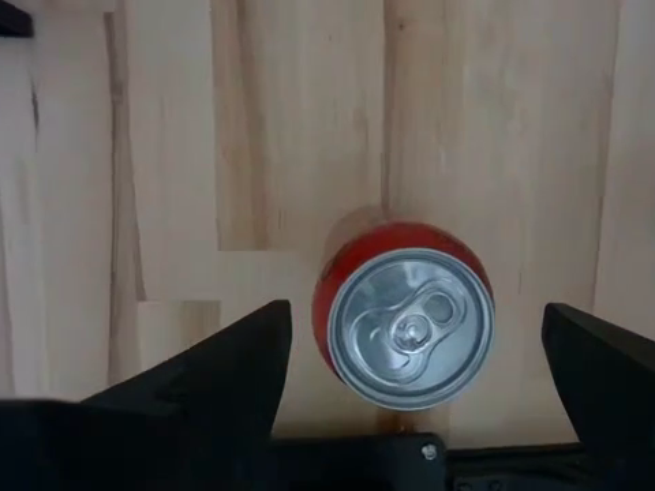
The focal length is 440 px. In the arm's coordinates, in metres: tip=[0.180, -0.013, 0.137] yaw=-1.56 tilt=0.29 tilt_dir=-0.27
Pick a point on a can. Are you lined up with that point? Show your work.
Can: pixel (403, 295)
Spot straight below the gripper: (413, 303)
Gap right in the picture ≈ -0.004 m
Gap up in the picture ≈ 0.003 m
Picture right, in the arm's axes = (cos(yaw), sin(yaw)) = (cos(-1.56), sin(-1.56)) = (0.011, -1.000)
Picture up, in the arm's axes = (-sin(yaw), cos(yaw)) = (1.000, 0.011)
Move = gap right * picture right + gap up * picture up = -0.004 * (0.011, -1.000) + 0.003 * (1.000, 0.011) = (0.003, 0.004) m
Target = tip + move = (0.180, -0.013) + (0.003, 0.004) = (0.183, -0.009) m
Length of the move = sqrt(0.003^2 + 0.004^2) = 0.005 m
Lined up (within 0.02 m)? 0.005 < 0.02, so yes
